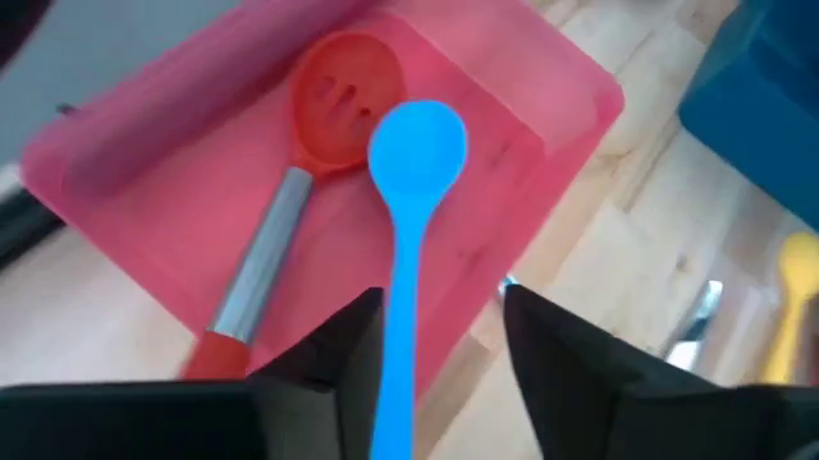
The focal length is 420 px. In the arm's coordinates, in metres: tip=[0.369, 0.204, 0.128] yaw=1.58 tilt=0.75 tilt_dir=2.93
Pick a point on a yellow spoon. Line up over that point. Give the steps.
Yellow spoon: at (800, 248)
Where the gripper would land: (408, 336)
Offset right in the image ~ 0.333 m
Offset up in the image ~ 0.086 m
Image right, in the arm's axes = (cos(yaw), sin(yaw)) = (cos(1.58), sin(1.58)) = (-0.009, 1.000)
Image up, in the arm's axes = (-sin(yaw), cos(yaw)) = (-1.000, -0.009)
Move = offset right * image right + offset up * image up = 0.333 * (-0.009, 1.000) + 0.086 * (-1.000, -0.009) = (-0.089, 0.332) m
New position = tip + move = (0.369, 0.204) + (-0.089, 0.332) = (0.280, 0.536) m
Distance to move = sqrt((-0.089)**2 + 0.332**2) = 0.344 m
Lined up to begin with (within 0.02 m)? 0.344 >= 0.02, so no
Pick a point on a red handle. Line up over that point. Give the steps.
Red handle: at (220, 359)
Where the gripper would land: (408, 336)
Offset right in the image ~ -0.065 m
Offset up in the image ~ -0.011 m
Image right, in the arm's axes = (cos(yaw), sin(yaw)) = (cos(1.58), sin(1.58)) = (-0.009, 1.000)
Image up, in the arm's axes = (-sin(yaw), cos(yaw)) = (-1.000, -0.009)
Move = offset right * image right + offset up * image up = -0.065 * (-0.009, 1.000) + (-0.011) * (-1.000, -0.009) = (0.012, -0.065) m
New position = tip + move = (0.369, 0.204) + (0.012, -0.065) = (0.381, 0.139) m
Distance to move = sqrt(0.012**2 + (-0.065)**2) = 0.066 m
Lined up to begin with (within 0.02 m)? 0.066 >= 0.02, so no
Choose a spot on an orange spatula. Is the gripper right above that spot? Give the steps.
Orange spatula: at (348, 77)
Where the gripper would land: (408, 336)
Offset right in the image ~ -0.029 m
Offset up in the image ~ 0.168 m
Image right, in the arm's axes = (cos(yaw), sin(yaw)) = (cos(1.58), sin(1.58)) = (-0.009, 1.000)
Image up, in the arm's axes = (-sin(yaw), cos(yaw)) = (-1.000, -0.009)
Move = offset right * image right + offset up * image up = -0.029 * (-0.009, 1.000) + 0.168 * (-1.000, -0.009) = (-0.168, -0.031) m
New position = tip + move = (0.369, 0.204) + (-0.168, -0.031) = (0.201, 0.173) m
Distance to move = sqrt((-0.168)**2 + (-0.031)**2) = 0.171 m
Lined up (within 0.02 m)? 0.171 >= 0.02, so no
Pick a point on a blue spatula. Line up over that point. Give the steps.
Blue spatula: at (419, 136)
Where the gripper would land: (408, 336)
Offset right in the image ~ 0.014 m
Offset up in the image ~ 0.122 m
Image right, in the arm's axes = (cos(yaw), sin(yaw)) = (cos(1.58), sin(1.58)) = (-0.009, 1.000)
Image up, in the arm's axes = (-sin(yaw), cos(yaw)) = (-1.000, -0.009)
Move = offset right * image right + offset up * image up = 0.014 * (-0.009, 1.000) + 0.122 * (-1.000, -0.009) = (-0.122, 0.013) m
New position = tip + move = (0.369, 0.204) + (-0.122, 0.013) = (0.247, 0.217) m
Distance to move = sqrt((-0.122)**2 + 0.013**2) = 0.123 m
Lined up to begin with (within 0.02 m)? 0.123 >= 0.02, so no
